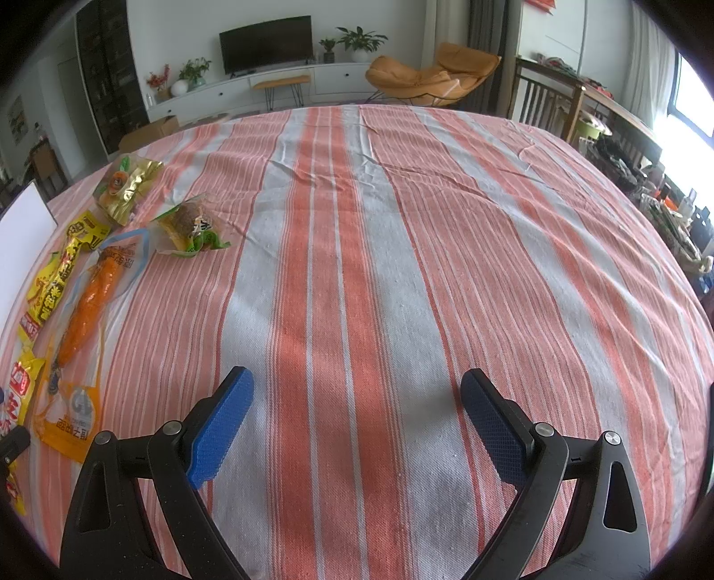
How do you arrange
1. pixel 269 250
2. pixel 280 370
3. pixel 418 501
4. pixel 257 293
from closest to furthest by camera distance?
pixel 418 501 → pixel 280 370 → pixel 257 293 → pixel 269 250

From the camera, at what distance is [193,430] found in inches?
2.56

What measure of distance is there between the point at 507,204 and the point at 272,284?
19.6 centimetres

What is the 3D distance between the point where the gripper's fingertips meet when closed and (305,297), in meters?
0.05

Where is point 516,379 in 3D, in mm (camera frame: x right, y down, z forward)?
(80, 41, 113)

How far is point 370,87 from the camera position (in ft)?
6.57

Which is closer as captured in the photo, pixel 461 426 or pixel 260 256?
pixel 461 426

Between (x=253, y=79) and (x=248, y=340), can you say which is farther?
(x=253, y=79)

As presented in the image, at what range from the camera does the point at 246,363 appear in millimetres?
122

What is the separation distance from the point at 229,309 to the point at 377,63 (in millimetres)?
2034

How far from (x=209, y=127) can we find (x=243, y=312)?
39.5 cm

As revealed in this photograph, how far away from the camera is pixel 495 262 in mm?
159

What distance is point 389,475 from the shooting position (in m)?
0.09

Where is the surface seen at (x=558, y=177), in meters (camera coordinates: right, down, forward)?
(0.255, -0.147, 0.250)

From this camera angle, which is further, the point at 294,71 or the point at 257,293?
the point at 294,71

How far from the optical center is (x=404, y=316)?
0.449ft

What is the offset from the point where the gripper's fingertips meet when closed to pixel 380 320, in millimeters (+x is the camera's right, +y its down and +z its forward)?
(12, -24, 7)

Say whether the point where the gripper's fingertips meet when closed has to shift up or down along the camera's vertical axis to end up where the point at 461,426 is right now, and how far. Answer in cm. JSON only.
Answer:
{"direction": "down", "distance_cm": 2.0}

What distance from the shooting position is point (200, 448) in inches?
2.38

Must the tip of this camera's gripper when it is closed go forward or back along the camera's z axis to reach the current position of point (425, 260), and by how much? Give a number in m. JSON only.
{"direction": "forward", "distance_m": 0.030}

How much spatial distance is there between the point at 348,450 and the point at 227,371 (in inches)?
2.64

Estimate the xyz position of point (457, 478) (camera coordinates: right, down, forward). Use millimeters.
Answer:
(42, 75, 89)

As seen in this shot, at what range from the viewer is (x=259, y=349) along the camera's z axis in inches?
4.98

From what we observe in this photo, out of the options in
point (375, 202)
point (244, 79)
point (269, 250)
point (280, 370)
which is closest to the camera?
point (280, 370)

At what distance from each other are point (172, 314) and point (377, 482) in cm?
14.1

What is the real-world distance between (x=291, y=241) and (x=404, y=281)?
0.251ft

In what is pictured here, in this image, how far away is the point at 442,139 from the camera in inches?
11.18
